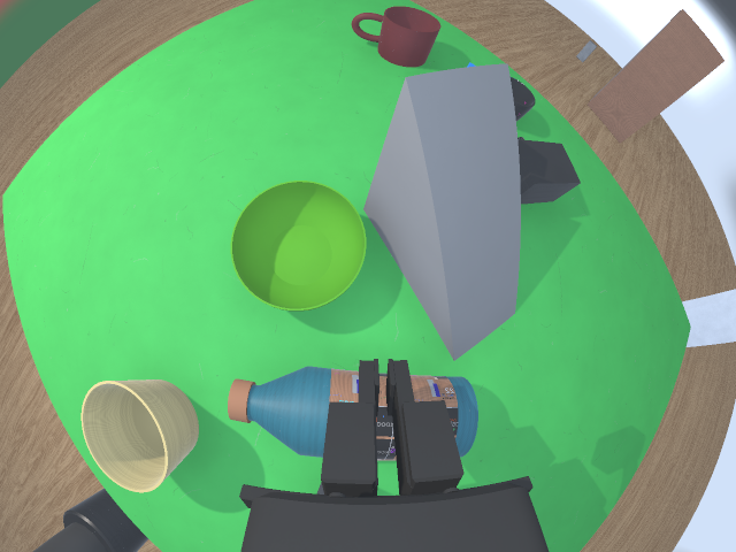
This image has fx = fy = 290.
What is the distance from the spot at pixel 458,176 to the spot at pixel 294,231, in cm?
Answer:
~14.3cm
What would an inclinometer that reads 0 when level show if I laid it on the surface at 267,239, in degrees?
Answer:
~32°
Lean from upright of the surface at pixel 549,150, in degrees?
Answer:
~90°
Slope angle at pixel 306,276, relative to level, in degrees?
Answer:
~0°
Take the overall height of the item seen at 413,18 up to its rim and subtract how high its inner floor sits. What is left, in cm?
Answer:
~5.7cm
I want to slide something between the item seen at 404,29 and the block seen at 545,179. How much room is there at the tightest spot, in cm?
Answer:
~16.7cm
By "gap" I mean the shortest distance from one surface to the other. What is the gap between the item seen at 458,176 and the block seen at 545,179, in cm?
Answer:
~6.3cm
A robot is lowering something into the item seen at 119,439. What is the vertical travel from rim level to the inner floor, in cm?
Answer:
~6.4cm
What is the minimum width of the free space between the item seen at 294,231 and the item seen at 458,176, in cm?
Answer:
~1.8cm
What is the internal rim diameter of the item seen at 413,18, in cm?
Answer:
~6.9cm
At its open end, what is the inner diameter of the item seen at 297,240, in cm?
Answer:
~9.6cm
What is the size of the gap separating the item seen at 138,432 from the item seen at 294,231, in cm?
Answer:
~10.4cm
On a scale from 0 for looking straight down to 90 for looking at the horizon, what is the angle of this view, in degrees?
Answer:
~15°
